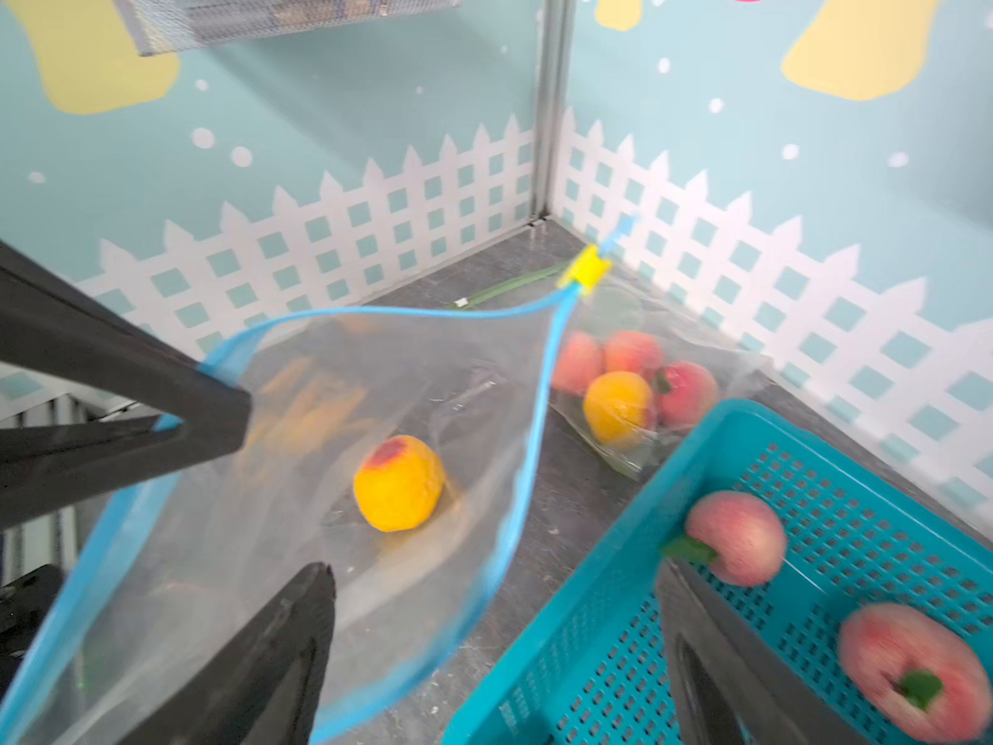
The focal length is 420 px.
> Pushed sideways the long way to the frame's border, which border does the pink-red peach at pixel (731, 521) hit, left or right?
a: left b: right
a
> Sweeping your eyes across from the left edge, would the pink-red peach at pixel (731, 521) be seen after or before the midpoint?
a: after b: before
a
